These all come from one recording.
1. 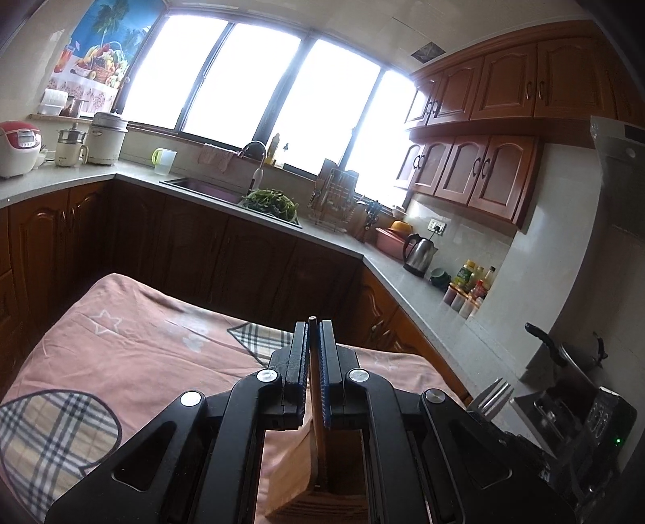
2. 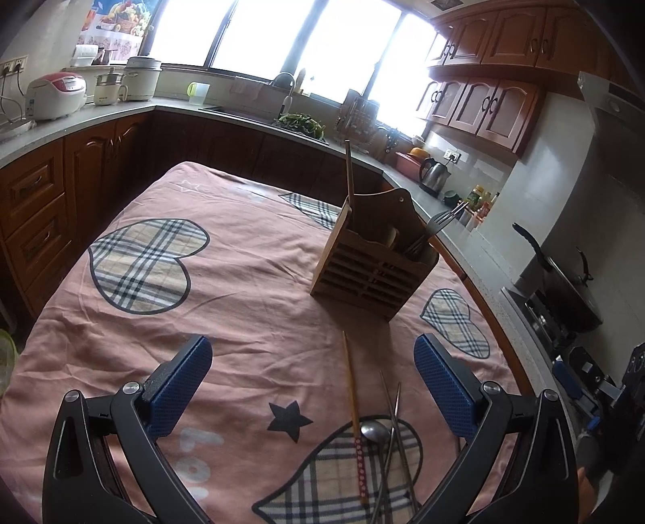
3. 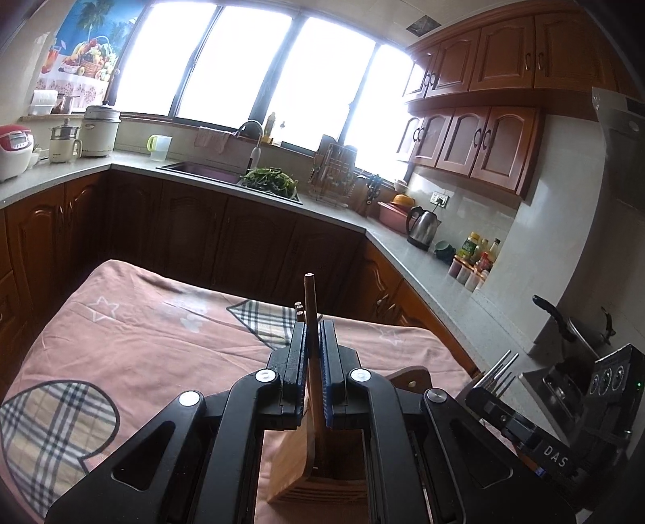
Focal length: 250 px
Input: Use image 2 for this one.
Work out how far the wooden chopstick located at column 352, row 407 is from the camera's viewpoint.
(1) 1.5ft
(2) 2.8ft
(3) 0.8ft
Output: (3)
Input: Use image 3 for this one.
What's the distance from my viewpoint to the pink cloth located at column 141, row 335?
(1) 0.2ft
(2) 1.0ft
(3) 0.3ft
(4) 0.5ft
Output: (2)
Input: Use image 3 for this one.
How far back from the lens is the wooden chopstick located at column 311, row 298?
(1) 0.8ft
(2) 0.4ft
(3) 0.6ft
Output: (2)
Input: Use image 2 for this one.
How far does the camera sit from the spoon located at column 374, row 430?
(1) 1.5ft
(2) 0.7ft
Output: (2)
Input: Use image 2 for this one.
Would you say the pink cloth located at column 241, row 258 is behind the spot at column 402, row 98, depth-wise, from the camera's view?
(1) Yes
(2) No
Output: (2)
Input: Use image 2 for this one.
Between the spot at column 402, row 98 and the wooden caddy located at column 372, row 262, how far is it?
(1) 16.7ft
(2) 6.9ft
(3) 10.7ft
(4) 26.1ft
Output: (2)
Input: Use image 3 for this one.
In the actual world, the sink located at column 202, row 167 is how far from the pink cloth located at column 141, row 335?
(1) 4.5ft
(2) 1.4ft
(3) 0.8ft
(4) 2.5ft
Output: (1)
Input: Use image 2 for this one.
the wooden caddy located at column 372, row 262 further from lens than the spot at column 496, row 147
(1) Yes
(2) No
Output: (2)
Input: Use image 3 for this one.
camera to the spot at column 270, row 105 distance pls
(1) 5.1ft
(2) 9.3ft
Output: (1)
